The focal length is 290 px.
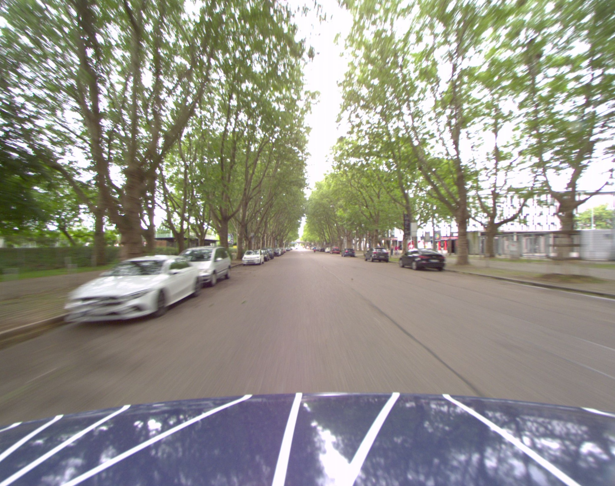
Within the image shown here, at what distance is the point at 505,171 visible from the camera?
3086 centimetres

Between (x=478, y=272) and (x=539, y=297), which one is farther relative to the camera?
(x=478, y=272)

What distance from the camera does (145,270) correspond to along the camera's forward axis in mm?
7582

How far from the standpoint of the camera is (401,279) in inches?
538

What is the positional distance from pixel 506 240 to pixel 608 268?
81.1ft

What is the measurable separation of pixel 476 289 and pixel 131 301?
11001 mm

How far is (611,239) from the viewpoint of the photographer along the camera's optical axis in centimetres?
2307

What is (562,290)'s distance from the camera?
1063cm

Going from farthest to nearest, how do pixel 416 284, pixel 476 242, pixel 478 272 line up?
pixel 476 242 > pixel 478 272 > pixel 416 284

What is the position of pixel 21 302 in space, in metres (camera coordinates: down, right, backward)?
(1.81, -8.77, -8.49)

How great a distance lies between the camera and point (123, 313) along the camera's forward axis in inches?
229

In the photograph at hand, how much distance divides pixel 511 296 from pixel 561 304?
4.03 feet

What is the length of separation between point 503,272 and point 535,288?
5.00 metres

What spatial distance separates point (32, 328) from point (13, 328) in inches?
15.0

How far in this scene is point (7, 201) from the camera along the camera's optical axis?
19.7 metres

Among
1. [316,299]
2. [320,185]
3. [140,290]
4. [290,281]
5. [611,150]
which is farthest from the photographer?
[320,185]

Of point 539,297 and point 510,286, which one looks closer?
point 539,297

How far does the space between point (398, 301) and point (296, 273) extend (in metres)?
9.56

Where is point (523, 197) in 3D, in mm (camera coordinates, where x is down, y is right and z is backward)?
(-4114, 19794, -27125)

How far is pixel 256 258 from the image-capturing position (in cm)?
2583

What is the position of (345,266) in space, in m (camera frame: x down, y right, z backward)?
(1.84, 2.94, -22.76)

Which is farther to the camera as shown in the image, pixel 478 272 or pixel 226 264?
pixel 478 272

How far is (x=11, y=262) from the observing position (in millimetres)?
14656
